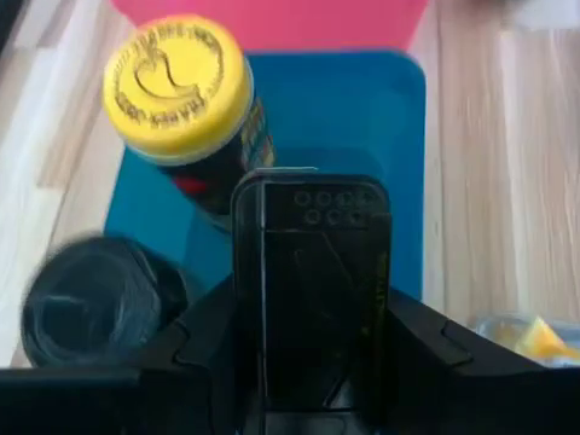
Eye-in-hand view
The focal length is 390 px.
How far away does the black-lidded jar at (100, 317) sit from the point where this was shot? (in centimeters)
10.3 cm
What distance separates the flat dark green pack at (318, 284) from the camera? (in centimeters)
8.1 cm
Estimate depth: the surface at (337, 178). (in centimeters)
8.2 cm
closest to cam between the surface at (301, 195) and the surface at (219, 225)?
the surface at (301, 195)
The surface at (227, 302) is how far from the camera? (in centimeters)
8.3 cm
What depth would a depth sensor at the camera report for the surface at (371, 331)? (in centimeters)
8.1 cm
